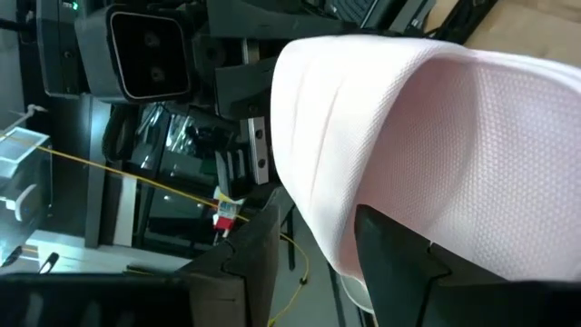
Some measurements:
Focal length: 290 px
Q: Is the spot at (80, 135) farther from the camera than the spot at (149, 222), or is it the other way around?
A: the spot at (149, 222)
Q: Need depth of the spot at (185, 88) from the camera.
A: 18 cm
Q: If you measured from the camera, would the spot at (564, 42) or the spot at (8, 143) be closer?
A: the spot at (564, 42)
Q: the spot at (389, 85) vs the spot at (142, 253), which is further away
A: the spot at (142, 253)
